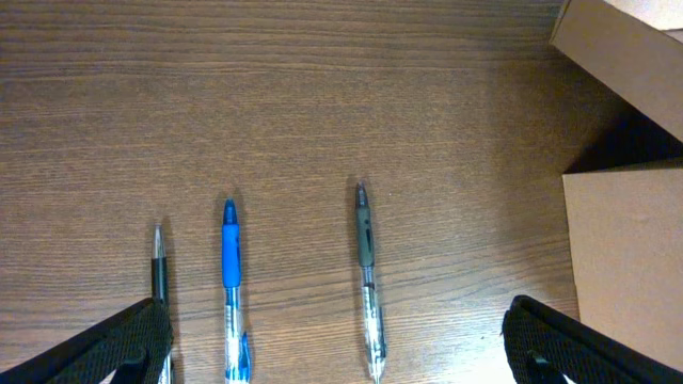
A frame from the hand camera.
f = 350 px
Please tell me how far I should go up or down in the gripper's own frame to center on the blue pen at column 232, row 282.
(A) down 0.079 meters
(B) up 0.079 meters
(A) down 0.079 meters

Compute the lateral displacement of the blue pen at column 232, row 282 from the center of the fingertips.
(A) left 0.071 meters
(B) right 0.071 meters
(A) left 0.071 meters

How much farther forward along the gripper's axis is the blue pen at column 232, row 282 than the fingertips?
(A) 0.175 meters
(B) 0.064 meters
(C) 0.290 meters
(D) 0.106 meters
(D) 0.106 meters

